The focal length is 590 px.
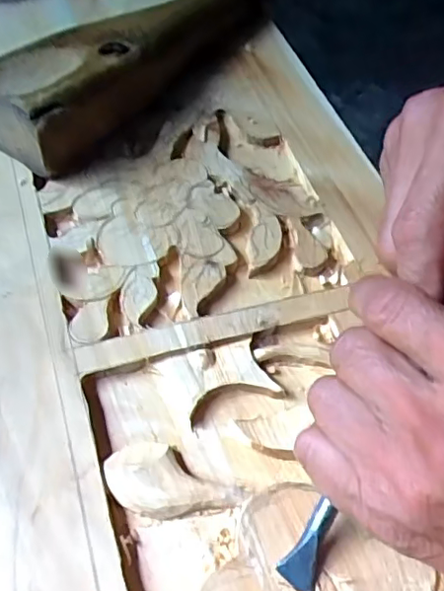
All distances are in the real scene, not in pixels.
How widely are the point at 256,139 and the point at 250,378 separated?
173mm

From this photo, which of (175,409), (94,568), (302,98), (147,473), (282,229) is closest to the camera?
(94,568)

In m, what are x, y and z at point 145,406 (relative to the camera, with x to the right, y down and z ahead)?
(-0.036, 0.052, 0.272)

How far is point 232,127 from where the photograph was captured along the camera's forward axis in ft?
1.273

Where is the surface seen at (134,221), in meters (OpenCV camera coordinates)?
(-0.049, -0.041, 0.330)

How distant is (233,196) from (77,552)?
0.214 m

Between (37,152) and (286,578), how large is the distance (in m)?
0.252

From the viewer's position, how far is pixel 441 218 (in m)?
0.215

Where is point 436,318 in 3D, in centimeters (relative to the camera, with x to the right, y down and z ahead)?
(7.2, 0.8, 20.0)

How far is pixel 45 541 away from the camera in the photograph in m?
0.225

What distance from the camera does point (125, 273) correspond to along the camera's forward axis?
309mm

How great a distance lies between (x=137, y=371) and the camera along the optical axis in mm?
282

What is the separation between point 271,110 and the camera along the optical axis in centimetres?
39.2

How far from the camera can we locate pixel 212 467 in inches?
10.14

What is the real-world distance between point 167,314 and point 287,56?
24.0cm

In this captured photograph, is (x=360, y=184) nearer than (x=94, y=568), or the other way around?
(x=94, y=568)

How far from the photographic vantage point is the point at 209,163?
0.361 meters

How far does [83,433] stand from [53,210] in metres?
0.139

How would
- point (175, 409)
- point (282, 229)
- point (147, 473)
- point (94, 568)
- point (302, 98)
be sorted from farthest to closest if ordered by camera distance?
point (302, 98), point (282, 229), point (175, 409), point (147, 473), point (94, 568)

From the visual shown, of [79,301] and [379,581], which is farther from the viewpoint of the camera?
[79,301]

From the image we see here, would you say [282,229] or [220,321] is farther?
[282,229]

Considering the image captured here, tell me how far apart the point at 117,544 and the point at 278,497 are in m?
0.069

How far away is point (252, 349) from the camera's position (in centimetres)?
28.9
